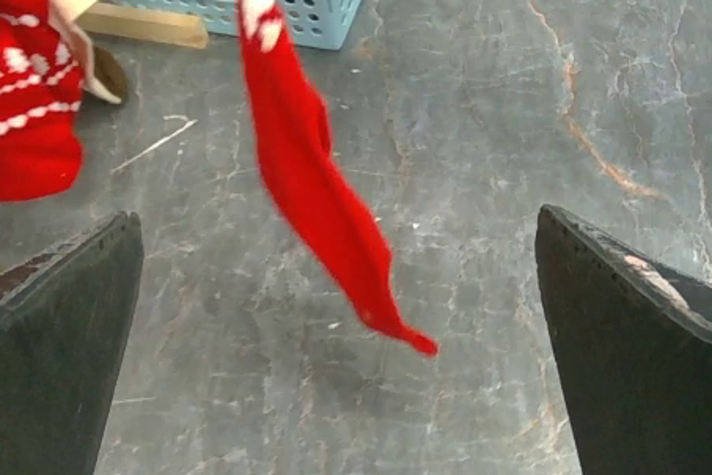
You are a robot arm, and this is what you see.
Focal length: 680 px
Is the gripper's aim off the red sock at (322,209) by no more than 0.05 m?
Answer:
No.
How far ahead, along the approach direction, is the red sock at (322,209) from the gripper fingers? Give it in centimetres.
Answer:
Approximately 7.2 cm.
